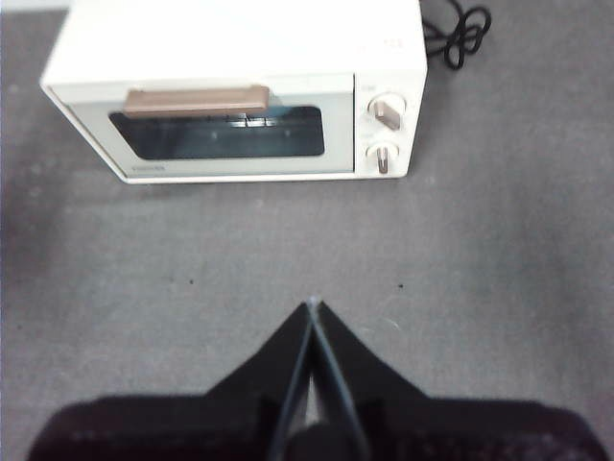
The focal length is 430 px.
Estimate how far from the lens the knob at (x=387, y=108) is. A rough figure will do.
The camera is 0.41 meters from the knob at (x=387, y=108).
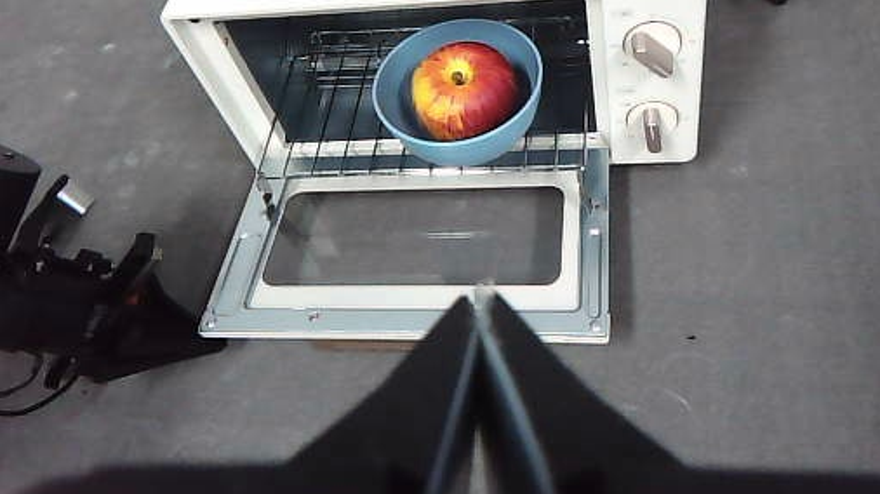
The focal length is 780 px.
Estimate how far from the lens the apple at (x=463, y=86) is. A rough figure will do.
The camera is 0.54 meters from the apple at (x=463, y=86).
